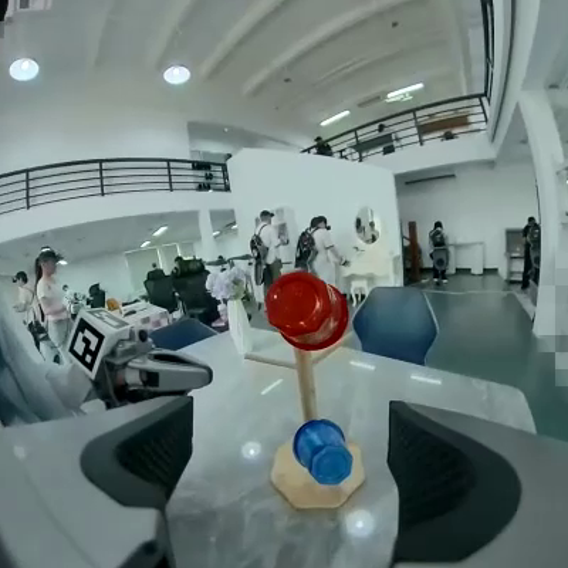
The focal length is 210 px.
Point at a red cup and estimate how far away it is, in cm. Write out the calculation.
Pixel: (310, 313)
Endpoints: (283, 335), (331, 286)
Span in the image = sqrt((331 - 283)^2 + (335 - 286)^2) = 69 px
Physical span: about 4.9 cm
Depth = focal length * physical span / span in the image = 210 * 4.9 / 69 = 14.9 cm
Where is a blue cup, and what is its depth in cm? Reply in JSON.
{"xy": [320, 443], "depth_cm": 22.1}
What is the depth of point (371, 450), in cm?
32.7
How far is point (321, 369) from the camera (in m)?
0.622
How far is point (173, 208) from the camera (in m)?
4.341
